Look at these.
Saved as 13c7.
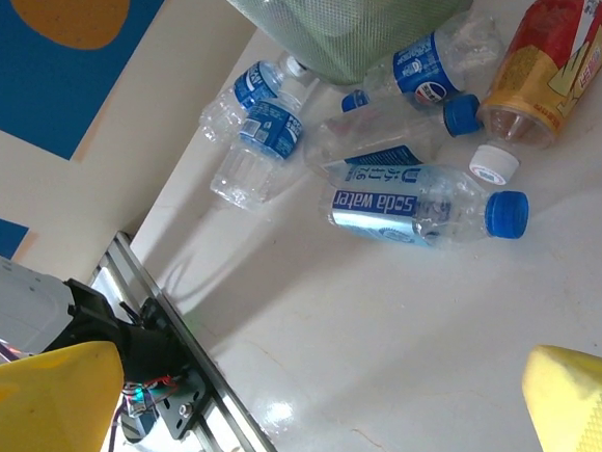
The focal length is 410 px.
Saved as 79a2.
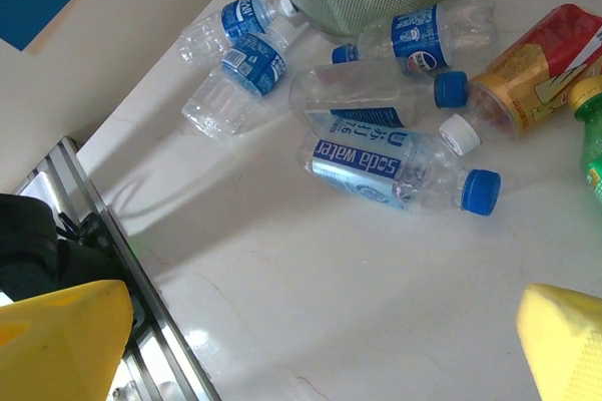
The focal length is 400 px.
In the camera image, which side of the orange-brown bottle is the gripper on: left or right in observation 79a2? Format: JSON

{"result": "left"}

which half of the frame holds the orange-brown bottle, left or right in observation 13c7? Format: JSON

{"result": "right"}

